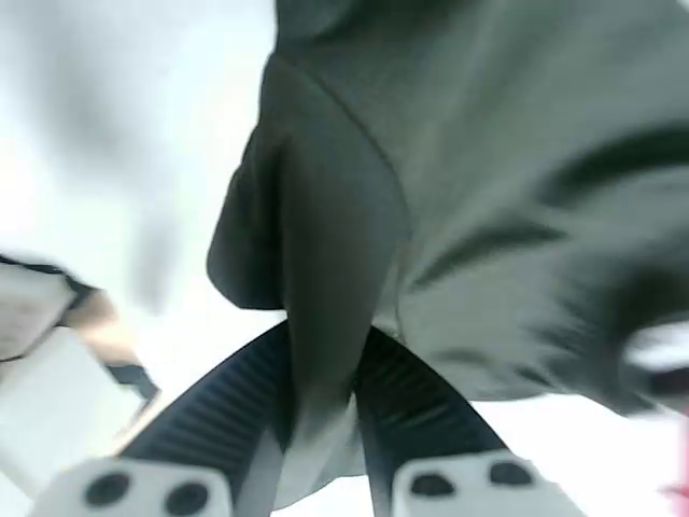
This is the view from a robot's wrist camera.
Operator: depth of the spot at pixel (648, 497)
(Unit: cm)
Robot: Roughly 21 centimetres
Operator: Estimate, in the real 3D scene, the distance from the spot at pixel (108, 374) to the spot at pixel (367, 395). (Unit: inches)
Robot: Roughly 5 inches
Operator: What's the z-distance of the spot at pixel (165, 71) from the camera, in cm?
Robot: Roughly 14 centimetres
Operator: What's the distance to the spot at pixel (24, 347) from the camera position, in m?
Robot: Roughly 0.18 metres
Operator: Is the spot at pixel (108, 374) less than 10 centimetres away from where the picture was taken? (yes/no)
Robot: No
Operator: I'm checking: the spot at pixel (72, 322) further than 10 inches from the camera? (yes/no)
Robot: No
